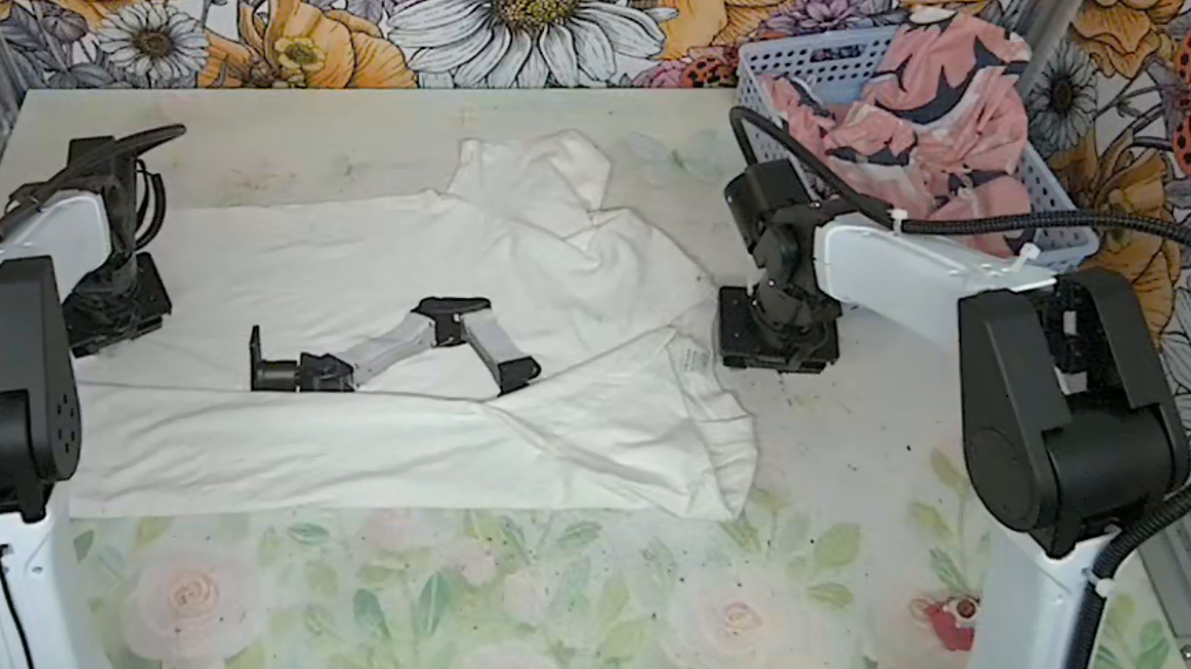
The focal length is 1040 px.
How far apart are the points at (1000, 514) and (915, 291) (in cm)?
13.9
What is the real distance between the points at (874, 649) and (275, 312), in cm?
60.8
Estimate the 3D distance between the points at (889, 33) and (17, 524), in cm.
103.6
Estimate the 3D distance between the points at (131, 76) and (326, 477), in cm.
58.9
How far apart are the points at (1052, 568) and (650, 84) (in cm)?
79.1
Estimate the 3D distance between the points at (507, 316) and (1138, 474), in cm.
58.5
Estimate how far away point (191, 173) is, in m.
1.171
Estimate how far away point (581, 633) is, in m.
0.851
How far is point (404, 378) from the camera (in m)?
0.998
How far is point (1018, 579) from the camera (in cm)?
57.4
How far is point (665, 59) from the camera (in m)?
1.244
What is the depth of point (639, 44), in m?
1.223
